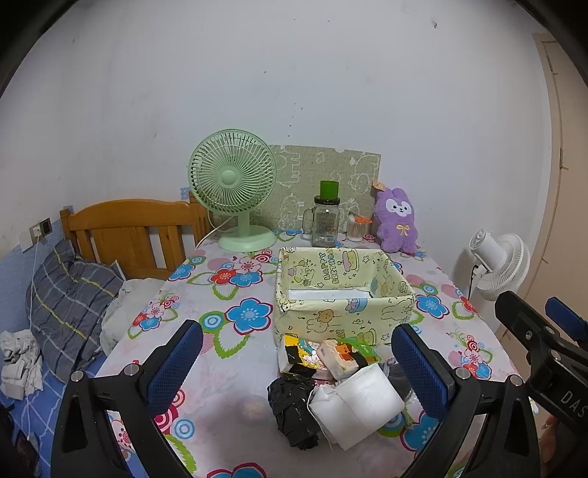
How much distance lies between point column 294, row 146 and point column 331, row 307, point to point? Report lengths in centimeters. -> 55.9 centimeters
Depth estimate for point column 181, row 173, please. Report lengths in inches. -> 26.6 inches
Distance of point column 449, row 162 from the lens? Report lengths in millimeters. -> 637 millimeters
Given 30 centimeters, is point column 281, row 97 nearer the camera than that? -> no
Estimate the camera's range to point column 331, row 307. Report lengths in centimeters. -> 27.0 centimeters
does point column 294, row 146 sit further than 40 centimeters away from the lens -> yes
